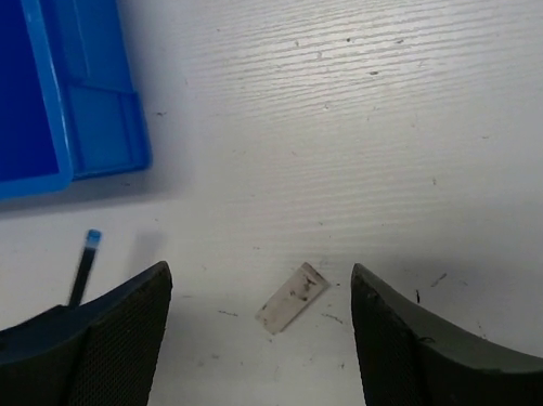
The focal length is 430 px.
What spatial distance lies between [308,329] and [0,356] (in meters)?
0.25

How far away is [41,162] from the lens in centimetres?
32.4

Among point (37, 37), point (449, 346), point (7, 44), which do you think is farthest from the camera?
point (7, 44)

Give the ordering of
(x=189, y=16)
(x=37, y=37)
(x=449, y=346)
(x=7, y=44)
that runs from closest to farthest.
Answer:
(x=449, y=346), (x=37, y=37), (x=189, y=16), (x=7, y=44)

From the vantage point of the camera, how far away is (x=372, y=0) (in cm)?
24.9

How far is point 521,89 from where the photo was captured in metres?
0.23

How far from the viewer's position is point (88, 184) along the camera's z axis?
0.34 meters

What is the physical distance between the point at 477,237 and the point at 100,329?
226 mm

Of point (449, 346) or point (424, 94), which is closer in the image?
point (449, 346)

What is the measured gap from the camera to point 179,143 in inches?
12.11

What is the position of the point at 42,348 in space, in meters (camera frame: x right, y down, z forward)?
(-0.041, 0.026, 0.075)

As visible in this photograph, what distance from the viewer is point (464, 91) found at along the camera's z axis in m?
0.24

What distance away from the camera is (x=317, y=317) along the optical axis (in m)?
0.29

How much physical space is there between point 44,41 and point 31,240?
20.8 cm

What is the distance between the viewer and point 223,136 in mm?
295

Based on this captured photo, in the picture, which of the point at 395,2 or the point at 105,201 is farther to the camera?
the point at 105,201

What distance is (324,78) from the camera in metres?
0.27

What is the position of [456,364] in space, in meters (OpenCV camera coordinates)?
(0.028, 0.025, 0.063)

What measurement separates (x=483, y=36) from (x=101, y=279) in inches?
12.83

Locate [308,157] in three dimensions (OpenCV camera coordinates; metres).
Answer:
(0.024, -0.029, 0.277)

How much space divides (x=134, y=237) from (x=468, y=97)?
0.835ft

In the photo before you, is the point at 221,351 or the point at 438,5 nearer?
the point at 438,5

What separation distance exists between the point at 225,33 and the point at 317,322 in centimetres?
20.5
